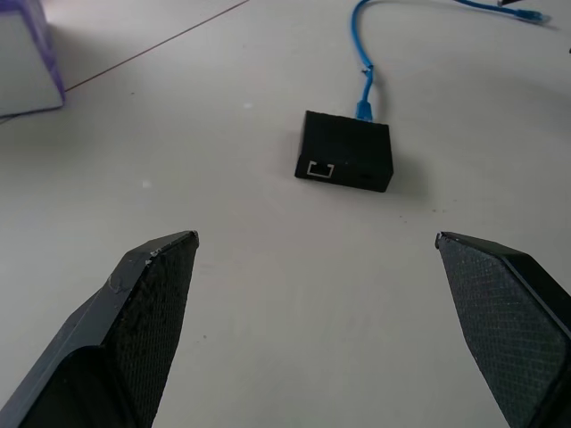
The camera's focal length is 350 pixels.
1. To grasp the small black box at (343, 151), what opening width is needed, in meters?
0.054 m
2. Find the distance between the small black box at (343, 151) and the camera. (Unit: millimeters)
Its depth is about 204 mm.
